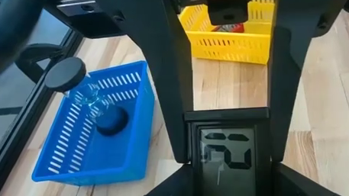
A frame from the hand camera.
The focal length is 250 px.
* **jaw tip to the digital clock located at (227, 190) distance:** 14 millimeters
